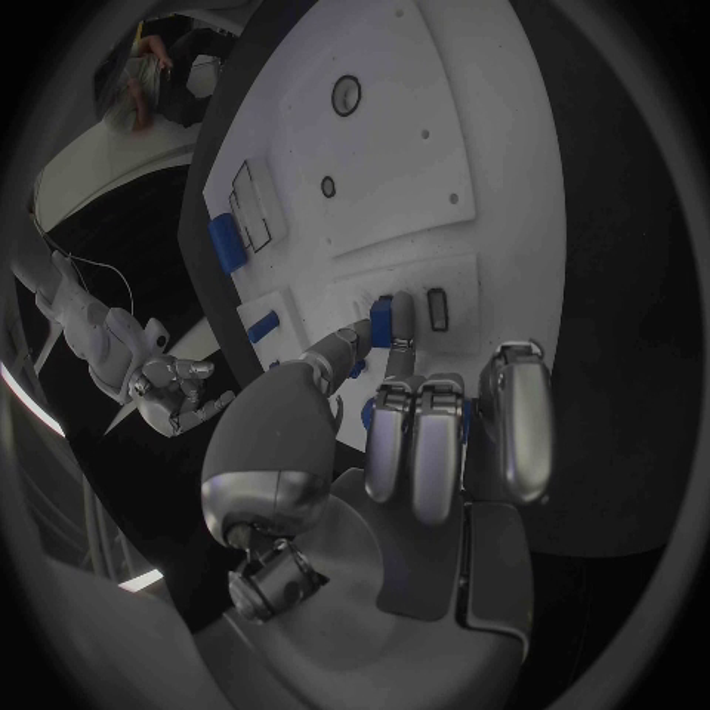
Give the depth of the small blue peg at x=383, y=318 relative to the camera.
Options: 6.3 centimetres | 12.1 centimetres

12.1 centimetres

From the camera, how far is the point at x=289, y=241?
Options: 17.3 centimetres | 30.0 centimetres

17.3 centimetres

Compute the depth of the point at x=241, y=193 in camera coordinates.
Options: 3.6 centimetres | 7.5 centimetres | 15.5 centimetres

15.5 centimetres

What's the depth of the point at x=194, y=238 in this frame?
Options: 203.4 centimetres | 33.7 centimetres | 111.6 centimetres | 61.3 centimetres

33.7 centimetres

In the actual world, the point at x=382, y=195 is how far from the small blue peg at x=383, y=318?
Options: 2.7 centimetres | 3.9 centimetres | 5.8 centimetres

5.8 centimetres

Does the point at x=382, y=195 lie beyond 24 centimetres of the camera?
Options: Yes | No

No

